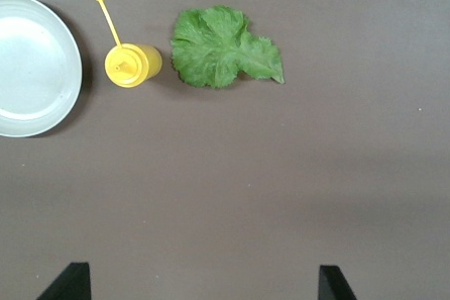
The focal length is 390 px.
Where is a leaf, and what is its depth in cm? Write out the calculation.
Location: (214, 44)
Opposite edges: (172, 50), (271, 42)
Size in the image = √((271 − 172)² + (50 − 42)²) = 99 px
Actual size ≈ 14.1 cm
Distance = focal length × actual size ÷ size in the image = 390 × 14.1 ÷ 99 = 55.5 cm
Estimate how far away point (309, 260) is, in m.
0.63
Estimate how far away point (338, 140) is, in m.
0.59
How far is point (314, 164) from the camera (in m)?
0.60
